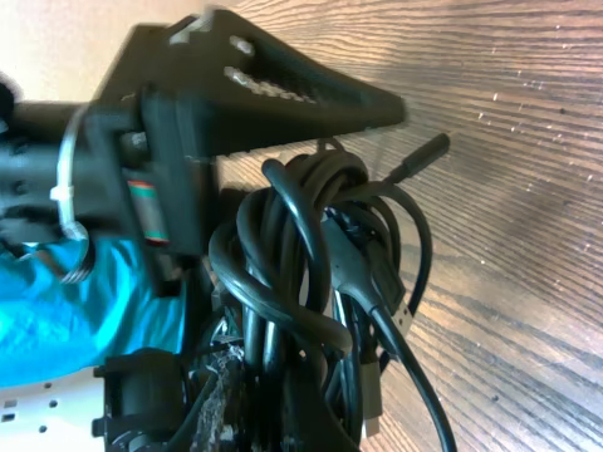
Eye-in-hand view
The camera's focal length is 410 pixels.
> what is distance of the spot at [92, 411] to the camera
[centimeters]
About 32 centimeters.
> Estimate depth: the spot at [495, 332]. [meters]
About 0.20 meters.
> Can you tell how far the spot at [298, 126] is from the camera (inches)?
About 5 inches.
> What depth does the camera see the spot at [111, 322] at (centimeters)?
About 87 centimeters.
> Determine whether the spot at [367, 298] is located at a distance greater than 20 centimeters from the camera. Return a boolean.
False
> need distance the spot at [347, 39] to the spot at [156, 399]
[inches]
About 13 inches.
